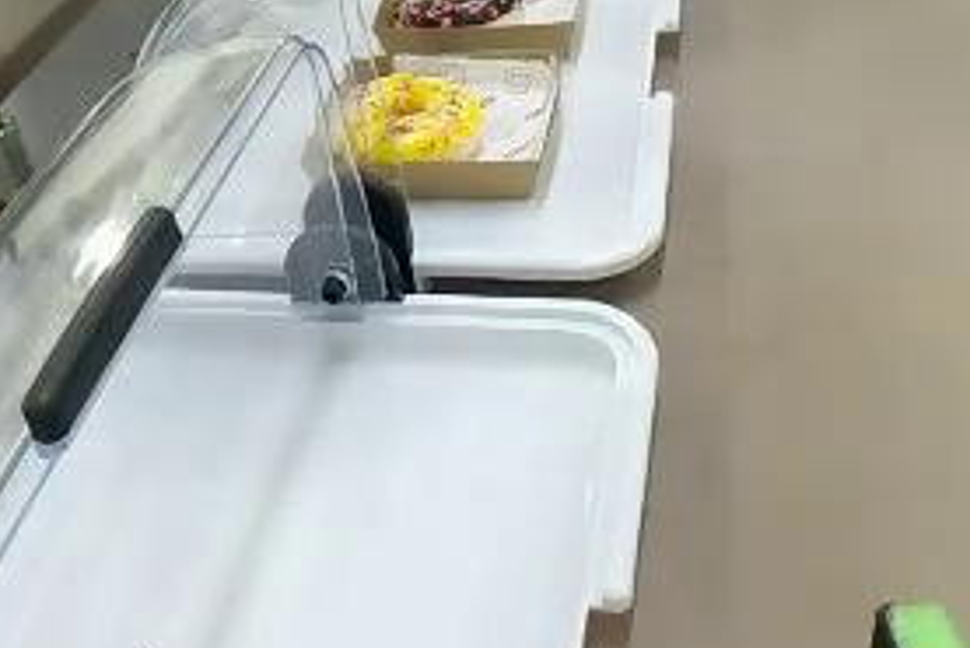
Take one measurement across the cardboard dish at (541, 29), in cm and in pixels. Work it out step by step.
True span ~ 15.3 cm
Edges: (379, 3), (583, 3)
Span in pixels = 583 - 379 = 204 px
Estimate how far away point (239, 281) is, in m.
0.665
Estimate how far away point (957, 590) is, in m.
0.470
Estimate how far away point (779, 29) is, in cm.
86.1
